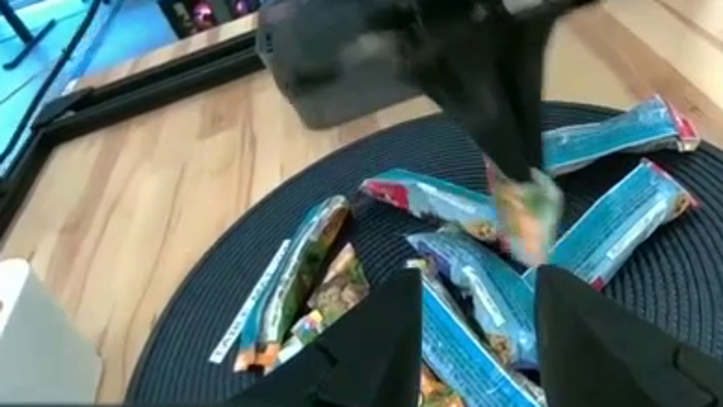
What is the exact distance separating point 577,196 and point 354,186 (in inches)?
6.39

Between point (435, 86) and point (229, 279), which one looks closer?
point (435, 86)

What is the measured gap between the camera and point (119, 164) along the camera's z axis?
615 mm

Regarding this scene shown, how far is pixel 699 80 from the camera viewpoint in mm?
400

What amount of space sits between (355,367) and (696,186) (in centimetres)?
32.4

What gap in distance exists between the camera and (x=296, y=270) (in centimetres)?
36.4

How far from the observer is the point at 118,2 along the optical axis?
13.316 feet

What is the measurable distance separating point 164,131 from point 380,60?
0.873 feet

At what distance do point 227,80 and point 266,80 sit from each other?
59 millimetres

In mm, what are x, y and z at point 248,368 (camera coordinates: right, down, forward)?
(-62, 92, 346)

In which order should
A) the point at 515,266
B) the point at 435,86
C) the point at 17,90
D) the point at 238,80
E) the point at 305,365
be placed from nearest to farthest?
the point at 305,365 → the point at 435,86 → the point at 515,266 → the point at 238,80 → the point at 17,90

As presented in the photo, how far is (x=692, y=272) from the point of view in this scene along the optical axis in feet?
0.945

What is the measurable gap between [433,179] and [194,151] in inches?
11.10

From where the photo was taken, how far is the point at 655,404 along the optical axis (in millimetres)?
58

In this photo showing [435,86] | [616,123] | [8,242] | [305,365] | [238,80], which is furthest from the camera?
[238,80]

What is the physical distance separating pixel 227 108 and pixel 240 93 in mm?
26

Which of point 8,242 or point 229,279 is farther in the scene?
point 8,242

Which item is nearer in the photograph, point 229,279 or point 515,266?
point 515,266

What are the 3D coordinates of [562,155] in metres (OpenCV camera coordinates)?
(0.124, -0.030, 0.360)

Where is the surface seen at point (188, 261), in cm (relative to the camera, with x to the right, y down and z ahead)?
(-12.4, 4.2, 45.3)

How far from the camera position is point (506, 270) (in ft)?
1.007

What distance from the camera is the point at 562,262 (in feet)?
0.984

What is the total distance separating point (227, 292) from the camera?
40.8 cm
